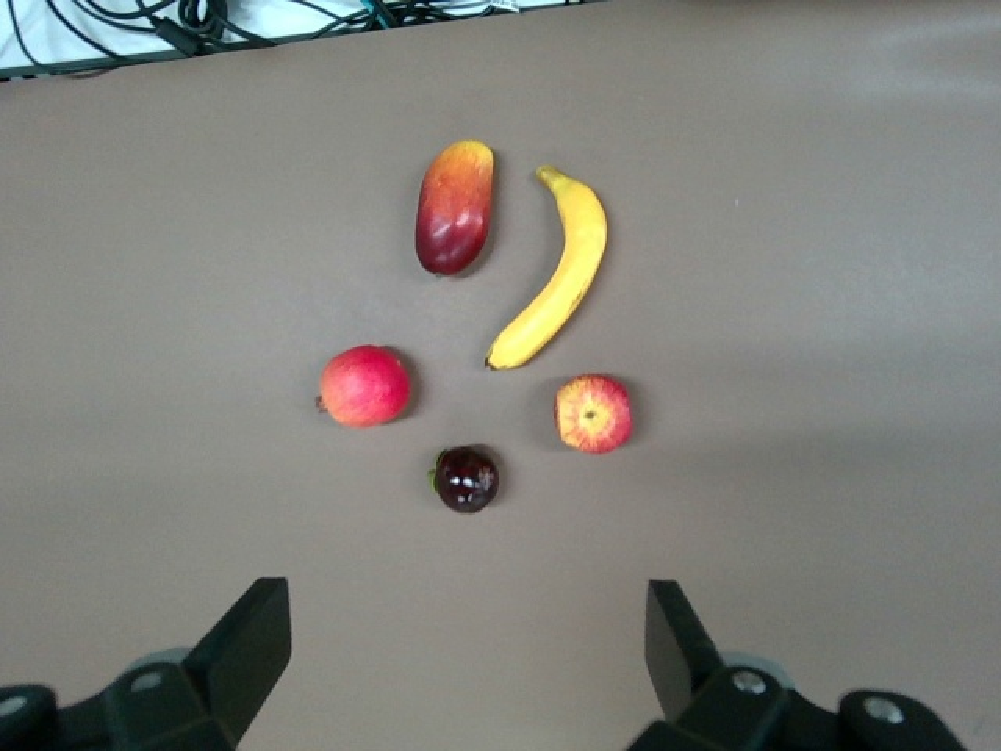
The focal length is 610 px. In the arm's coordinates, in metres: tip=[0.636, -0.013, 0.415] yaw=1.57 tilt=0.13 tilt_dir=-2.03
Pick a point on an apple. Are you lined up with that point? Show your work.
Apple: at (591, 413)
Where the gripper would land: (548, 433)
Error right in the picture ~ 0.041 m
Error up in the picture ~ 0.024 m
Picture right, in the arm's axes = (cos(yaw), sin(yaw)) = (cos(1.57), sin(1.57)) = (0.001, 1.000)
Picture up, in the arm's axes = (-sin(yaw), cos(yaw)) = (-1.000, 0.001)
Move = error right * picture right + error up * picture up = 0.041 * (0.001, 1.000) + 0.024 * (-1.000, 0.001) = (-0.024, 0.041) m
New position = tip + move = (0.636, -0.013) + (-0.024, 0.041) = (0.612, 0.028) m
Length of the move = sqrt((-0.024)**2 + 0.041**2) = 0.048 m
Lined up (within 0.02 m)? 0.048 >= 0.02, so no
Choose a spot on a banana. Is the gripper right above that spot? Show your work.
Banana: at (537, 324)
Where the gripper would land: (548, 433)
Error right in the picture ~ -0.006 m
Error up in the picture ~ 0.101 m
Picture right, in the arm's axes = (cos(yaw), sin(yaw)) = (cos(1.57), sin(1.57)) = (0.001, 1.000)
Picture up, in the arm's axes = (-sin(yaw), cos(yaw)) = (-1.000, 0.001)
Move = error right * picture right + error up * picture up = -0.006 * (0.001, 1.000) + 0.101 * (-1.000, 0.001) = (-0.101, -0.006) m
New position = tip + move = (0.636, -0.013) + (-0.101, -0.006) = (0.535, -0.019) m
Length of the move = sqrt((-0.101)**2 + (-0.006)**2) = 0.101 m
Lined up (within 0.02 m)? 0.101 >= 0.02, so no
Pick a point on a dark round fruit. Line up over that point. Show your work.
Dark round fruit: at (463, 476)
Where the gripper would land: (548, 433)
Error right in the picture ~ -0.073 m
Error up in the picture ~ -0.033 m
Picture right, in the arm's axes = (cos(yaw), sin(yaw)) = (cos(1.57), sin(1.57)) = (0.001, 1.000)
Picture up, in the arm's axes = (-sin(yaw), cos(yaw)) = (-1.000, 0.001)
Move = error right * picture right + error up * picture up = -0.073 * (0.001, 1.000) + (-0.033) * (-1.000, 0.001) = (0.033, -0.073) m
New position = tip + move = (0.636, -0.013) + (0.033, -0.073) = (0.669, -0.086) m
Length of the move = sqrt(0.033**2 + (-0.073)**2) = 0.080 m
Already lined up (within 0.02 m)? 0.080 >= 0.02, so no
